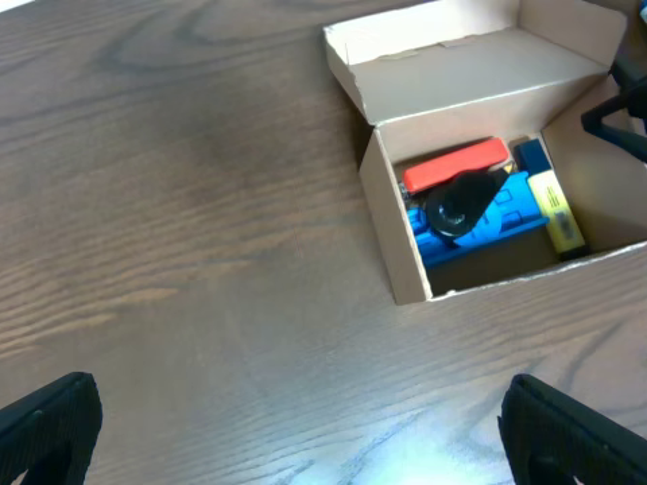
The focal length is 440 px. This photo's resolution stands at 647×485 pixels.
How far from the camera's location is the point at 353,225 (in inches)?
16.49

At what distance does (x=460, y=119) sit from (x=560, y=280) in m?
0.183

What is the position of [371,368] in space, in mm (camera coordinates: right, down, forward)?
(42, 113, 395)

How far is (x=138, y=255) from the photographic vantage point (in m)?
0.403

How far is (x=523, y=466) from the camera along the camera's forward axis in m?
0.089

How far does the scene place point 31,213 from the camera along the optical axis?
404 millimetres

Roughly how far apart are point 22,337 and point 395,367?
0.343 metres

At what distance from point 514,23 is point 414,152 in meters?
0.174

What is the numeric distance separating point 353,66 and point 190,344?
30.3 centimetres

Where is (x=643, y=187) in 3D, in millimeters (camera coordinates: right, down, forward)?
(240, -41, 342)

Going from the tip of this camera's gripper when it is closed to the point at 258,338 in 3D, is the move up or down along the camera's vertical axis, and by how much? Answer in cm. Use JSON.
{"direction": "down", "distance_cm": 5.4}

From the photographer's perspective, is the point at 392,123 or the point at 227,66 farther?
the point at 227,66

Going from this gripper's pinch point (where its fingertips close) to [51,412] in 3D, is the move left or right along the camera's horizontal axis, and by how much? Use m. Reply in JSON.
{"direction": "left", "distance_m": 0.042}

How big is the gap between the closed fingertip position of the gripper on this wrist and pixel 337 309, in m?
0.310

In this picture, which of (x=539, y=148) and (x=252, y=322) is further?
(x=539, y=148)

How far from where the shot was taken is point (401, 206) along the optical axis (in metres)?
0.321

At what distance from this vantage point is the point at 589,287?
0.420 meters

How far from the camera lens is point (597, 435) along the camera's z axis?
0.069 m

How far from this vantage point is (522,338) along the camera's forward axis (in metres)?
0.408

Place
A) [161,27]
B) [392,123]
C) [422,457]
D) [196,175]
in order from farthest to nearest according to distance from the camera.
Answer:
[161,27], [196,175], [422,457], [392,123]

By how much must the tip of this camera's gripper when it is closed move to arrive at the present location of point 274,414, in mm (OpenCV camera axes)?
(-37, 118, 289)

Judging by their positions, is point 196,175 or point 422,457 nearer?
point 422,457

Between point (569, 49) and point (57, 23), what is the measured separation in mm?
501

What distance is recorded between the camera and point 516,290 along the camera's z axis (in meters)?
0.415

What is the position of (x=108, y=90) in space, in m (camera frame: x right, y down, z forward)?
(-0.220, -0.155, 0.431)

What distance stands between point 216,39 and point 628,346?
496mm

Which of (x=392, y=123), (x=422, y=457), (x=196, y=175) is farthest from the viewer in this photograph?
(x=196, y=175)
